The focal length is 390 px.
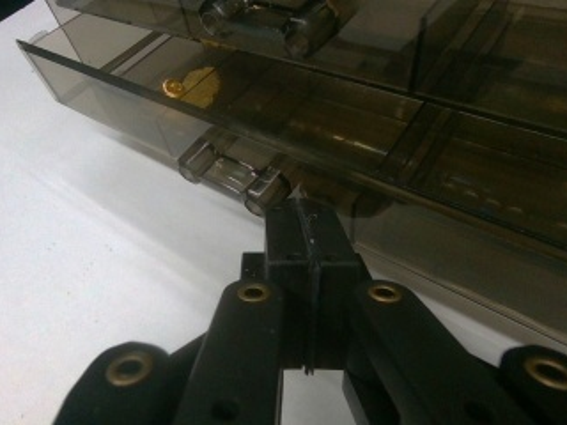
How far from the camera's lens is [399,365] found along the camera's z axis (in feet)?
0.18

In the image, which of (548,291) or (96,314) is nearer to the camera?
(548,291)

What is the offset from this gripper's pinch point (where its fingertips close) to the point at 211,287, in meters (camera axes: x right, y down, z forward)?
(-0.029, 0.023, 0.034)

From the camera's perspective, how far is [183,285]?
149mm

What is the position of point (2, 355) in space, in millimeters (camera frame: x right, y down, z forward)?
(-107, 55, 139)

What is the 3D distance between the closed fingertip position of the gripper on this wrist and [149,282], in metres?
0.07

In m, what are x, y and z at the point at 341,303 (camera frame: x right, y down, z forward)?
(0.011, 0.018, 0.077)

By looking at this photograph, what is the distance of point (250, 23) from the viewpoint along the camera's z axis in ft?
0.31

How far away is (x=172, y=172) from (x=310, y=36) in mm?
120

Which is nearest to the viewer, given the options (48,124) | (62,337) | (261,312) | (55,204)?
(261,312)

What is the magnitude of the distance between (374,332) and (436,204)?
28 millimetres

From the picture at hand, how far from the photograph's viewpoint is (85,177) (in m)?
0.19

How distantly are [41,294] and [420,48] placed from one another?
0.534 feet

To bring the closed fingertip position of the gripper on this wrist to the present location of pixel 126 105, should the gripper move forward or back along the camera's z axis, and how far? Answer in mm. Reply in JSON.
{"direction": "forward", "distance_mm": 18}

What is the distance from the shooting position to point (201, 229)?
164 mm

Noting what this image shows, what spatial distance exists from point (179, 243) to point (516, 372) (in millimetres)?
130

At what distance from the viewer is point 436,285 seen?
0.415ft

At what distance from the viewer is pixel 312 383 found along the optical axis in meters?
0.12

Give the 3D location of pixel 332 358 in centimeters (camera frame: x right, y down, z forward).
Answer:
(1.0, 3.0, 8.0)

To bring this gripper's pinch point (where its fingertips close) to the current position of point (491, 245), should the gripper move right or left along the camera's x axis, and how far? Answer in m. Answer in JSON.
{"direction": "right", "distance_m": 0.037}

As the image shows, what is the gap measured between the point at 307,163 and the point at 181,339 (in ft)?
0.27

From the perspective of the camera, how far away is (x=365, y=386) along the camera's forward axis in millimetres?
70

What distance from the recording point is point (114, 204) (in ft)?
0.58

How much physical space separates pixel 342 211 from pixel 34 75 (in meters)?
0.28

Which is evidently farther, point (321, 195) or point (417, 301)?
point (321, 195)

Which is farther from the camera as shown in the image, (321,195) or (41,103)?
(41,103)

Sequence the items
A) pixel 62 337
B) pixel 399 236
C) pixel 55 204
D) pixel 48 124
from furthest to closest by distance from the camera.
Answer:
pixel 48 124 > pixel 55 204 > pixel 62 337 > pixel 399 236
